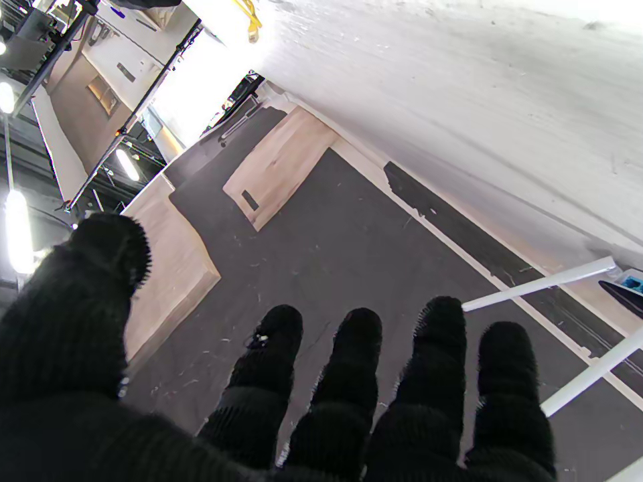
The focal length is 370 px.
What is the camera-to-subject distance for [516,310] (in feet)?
1.97

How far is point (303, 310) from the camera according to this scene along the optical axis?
78.2cm

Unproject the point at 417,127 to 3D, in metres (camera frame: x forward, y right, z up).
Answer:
(0.468, 0.119, 0.142)

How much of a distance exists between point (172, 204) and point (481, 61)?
1.03 m

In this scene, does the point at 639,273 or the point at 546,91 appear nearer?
the point at 546,91

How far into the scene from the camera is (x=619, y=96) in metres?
0.20

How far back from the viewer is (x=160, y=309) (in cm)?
94.2

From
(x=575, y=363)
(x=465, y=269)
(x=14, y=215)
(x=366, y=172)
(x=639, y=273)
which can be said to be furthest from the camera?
(x=14, y=215)

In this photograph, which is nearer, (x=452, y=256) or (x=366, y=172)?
(x=452, y=256)

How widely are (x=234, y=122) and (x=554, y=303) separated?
943 mm

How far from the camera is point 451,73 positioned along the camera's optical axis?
304mm

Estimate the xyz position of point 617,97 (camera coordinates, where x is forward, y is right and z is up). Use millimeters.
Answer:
(206, 159, 77)

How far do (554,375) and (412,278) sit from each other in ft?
0.84

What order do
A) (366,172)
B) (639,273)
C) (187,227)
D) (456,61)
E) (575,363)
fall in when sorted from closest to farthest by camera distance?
(456,61), (639,273), (575,363), (366,172), (187,227)

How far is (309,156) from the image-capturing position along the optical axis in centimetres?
91.2

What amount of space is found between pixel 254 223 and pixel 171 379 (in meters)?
0.45

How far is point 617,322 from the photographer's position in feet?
1.74

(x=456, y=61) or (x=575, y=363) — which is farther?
(x=575, y=363)

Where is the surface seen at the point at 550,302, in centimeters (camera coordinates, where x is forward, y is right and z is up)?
(57.9, 34.8, -9.4)

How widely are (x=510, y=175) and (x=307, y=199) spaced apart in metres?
0.54

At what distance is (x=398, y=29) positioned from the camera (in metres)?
0.30

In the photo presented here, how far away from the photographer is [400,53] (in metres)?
0.33

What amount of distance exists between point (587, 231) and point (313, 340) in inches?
20.06
